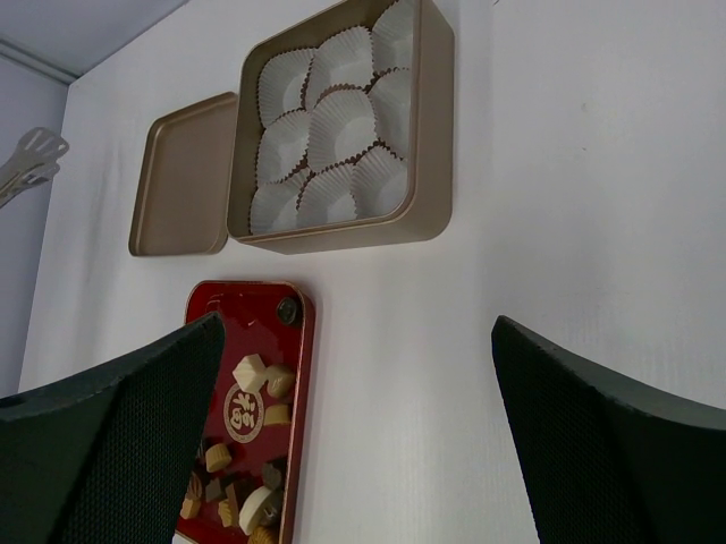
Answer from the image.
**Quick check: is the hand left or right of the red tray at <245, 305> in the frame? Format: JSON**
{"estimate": "right"}

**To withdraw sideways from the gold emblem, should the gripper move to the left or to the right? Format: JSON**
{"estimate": "right"}

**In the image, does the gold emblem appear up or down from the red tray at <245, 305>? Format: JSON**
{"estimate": "down"}

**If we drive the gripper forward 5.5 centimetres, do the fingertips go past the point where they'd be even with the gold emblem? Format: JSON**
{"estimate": false}

